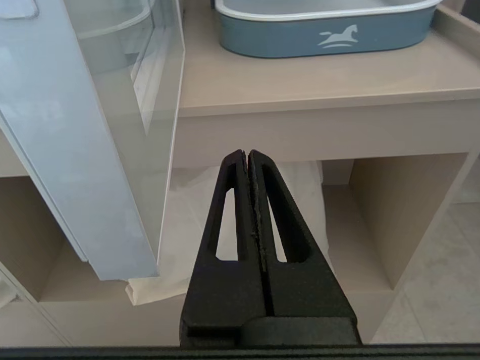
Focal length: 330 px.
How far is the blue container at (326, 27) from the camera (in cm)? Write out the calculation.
Physical size ≈ 31.1 cm
Opposite edges: (221, 27), (429, 27)
Apparent size = 429 - 221 = 208 px
Distance = focal length × physical size / apparent size = 330 × 31.1 / 208 = 49.3 cm
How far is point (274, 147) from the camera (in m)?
0.449
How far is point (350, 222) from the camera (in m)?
0.864
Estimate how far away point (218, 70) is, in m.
0.471
